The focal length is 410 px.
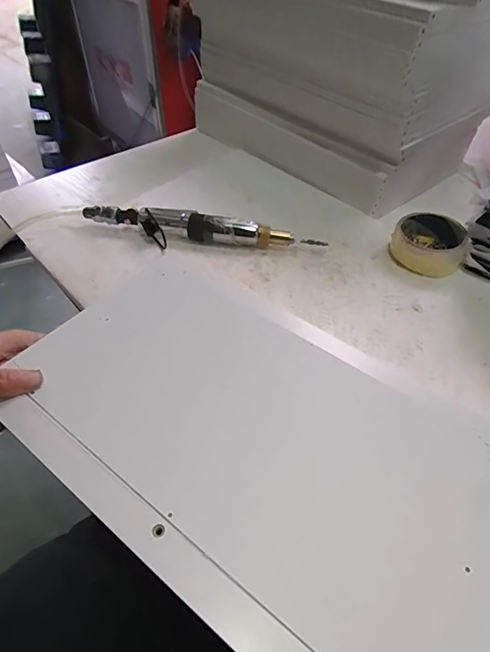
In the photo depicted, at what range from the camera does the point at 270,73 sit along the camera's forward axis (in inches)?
35.70

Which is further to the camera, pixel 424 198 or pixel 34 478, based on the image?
pixel 34 478

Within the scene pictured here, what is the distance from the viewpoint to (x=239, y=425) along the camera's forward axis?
16.55 inches

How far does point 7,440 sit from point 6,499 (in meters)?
0.172

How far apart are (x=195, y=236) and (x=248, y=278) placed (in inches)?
4.08

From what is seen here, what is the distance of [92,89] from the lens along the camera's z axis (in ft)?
6.841

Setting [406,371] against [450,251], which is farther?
[450,251]

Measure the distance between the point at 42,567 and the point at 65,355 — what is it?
218 millimetres

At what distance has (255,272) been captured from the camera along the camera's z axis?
503 mm

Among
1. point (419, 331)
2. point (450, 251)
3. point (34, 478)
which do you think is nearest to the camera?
point (419, 331)

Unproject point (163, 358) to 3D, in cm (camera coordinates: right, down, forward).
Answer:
(-8.6, 3.4, 43.5)

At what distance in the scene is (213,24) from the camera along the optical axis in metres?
0.719

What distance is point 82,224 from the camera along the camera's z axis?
56.5 cm

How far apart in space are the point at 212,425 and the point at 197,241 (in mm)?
244

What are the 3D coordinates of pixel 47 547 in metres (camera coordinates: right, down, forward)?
(-0.210, 0.236, 0.439)

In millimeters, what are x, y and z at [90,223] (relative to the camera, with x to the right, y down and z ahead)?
(-209, -140, 561)

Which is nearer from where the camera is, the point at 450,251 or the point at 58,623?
the point at 58,623

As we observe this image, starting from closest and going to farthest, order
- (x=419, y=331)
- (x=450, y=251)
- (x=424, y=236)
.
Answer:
(x=419, y=331)
(x=450, y=251)
(x=424, y=236)

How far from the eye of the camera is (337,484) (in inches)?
13.57

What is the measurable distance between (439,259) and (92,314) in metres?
0.404

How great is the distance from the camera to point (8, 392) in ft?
1.155

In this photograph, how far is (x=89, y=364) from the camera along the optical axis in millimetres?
416

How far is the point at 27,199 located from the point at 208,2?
0.445 m
